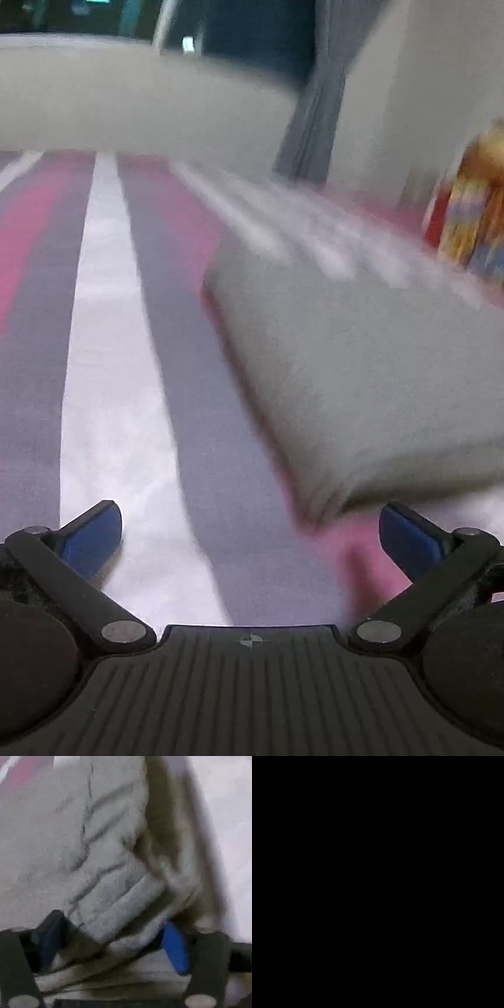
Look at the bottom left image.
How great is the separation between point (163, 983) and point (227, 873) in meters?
0.082

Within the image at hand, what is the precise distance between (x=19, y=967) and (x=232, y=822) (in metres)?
0.174

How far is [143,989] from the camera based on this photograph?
0.430ft

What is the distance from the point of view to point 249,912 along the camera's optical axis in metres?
0.154

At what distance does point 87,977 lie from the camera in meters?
0.136

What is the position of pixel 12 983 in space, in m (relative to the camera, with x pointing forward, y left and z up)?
(0.065, 0.027, -0.025)

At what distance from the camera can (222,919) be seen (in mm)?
161

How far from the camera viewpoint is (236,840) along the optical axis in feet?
0.614

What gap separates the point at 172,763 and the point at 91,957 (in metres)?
0.218

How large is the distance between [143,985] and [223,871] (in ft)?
0.290

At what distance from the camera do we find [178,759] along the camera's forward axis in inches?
10.95

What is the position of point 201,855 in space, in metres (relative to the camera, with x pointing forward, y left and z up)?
(0.194, -0.050, 0.017)

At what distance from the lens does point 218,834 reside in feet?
0.653

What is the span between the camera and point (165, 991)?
128 mm

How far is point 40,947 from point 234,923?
0.105m

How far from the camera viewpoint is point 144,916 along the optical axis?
138 millimetres

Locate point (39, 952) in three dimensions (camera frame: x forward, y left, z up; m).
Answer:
(0.098, 0.029, -0.025)
